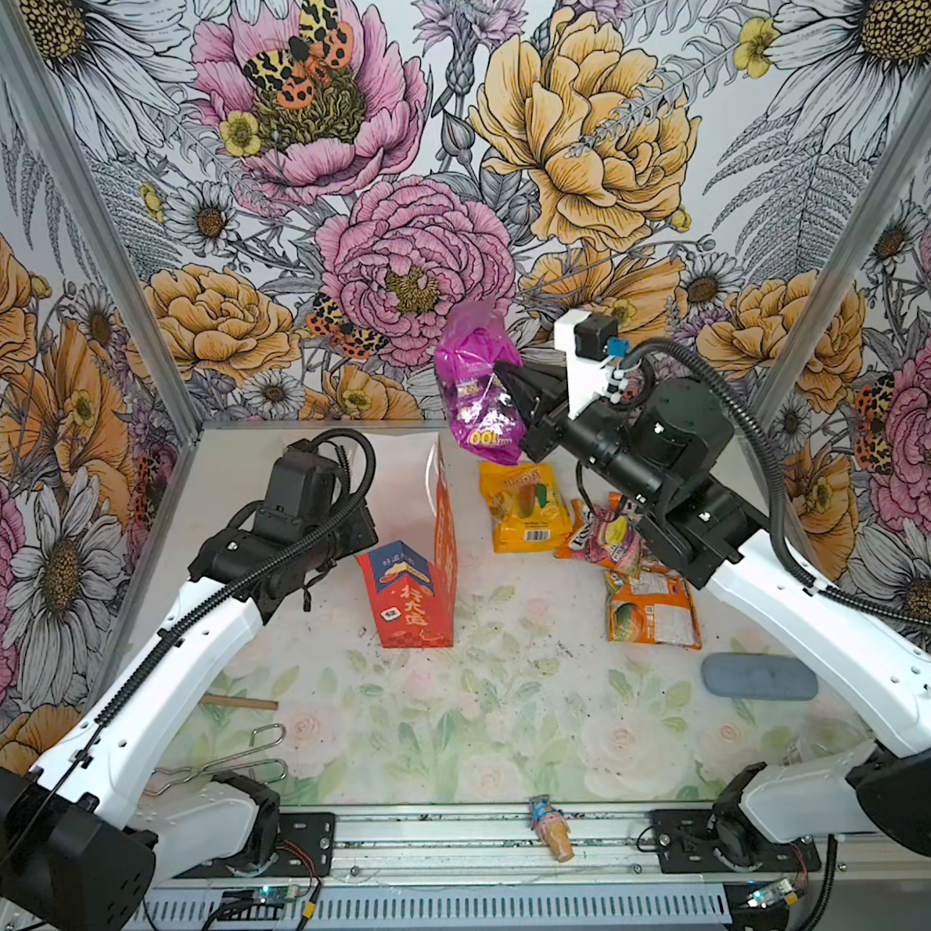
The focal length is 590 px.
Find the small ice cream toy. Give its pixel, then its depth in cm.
(552, 827), 74.2 cm
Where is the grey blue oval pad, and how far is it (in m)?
(716, 670), 0.896 m
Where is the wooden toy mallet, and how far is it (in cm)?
(210, 699), 87.1 cm
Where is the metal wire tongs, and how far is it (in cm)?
(209, 767), 81.4 cm
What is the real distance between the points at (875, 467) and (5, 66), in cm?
134.7
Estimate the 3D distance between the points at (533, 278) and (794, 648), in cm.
74.0
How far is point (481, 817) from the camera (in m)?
0.791
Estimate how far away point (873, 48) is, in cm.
77.7
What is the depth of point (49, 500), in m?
0.838
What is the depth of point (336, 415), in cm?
126.9
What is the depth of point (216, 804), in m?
0.602
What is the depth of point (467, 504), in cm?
111.2
